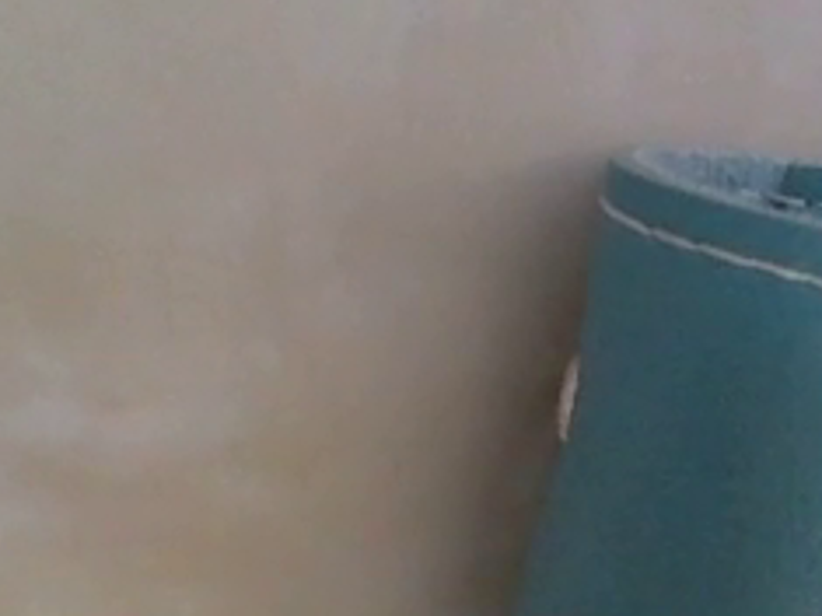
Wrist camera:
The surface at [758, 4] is 0.0 cm above the tabletop.
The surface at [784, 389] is 2.1 cm above the tabletop.
